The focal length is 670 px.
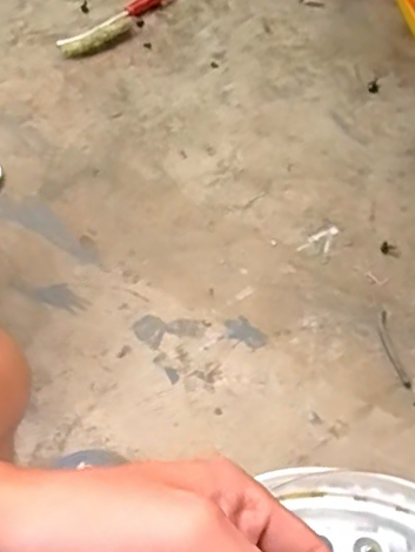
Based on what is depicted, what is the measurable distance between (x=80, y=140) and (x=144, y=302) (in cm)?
30.2

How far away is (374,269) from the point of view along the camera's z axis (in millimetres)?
867

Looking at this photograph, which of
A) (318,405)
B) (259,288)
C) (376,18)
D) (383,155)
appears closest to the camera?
(318,405)

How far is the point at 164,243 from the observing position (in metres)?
0.884

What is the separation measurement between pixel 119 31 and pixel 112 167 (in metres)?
0.297

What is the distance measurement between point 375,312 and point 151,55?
0.566 metres

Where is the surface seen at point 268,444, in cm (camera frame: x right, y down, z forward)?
(6.8, 18.7, 73.2)

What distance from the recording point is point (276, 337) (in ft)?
2.667

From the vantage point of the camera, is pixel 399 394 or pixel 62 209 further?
pixel 62 209

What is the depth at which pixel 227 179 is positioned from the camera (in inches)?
37.69

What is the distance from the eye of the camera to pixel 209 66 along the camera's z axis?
1091 mm

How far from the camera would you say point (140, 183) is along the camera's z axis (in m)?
0.940

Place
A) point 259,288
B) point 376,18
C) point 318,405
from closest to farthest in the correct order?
point 318,405, point 259,288, point 376,18

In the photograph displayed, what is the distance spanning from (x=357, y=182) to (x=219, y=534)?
81.4cm

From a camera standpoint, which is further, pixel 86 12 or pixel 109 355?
pixel 86 12

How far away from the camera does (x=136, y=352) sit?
79.9 cm

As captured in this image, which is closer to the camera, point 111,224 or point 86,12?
point 111,224

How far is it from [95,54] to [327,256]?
0.516m

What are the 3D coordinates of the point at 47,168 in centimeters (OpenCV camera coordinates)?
(-23.3, -15.6, 96.9)

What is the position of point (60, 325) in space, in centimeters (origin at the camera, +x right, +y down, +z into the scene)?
(-18.4, 6.2, 81.9)

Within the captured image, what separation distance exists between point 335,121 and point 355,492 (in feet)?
1.861

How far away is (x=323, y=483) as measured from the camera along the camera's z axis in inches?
27.13

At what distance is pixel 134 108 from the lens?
1.027 metres
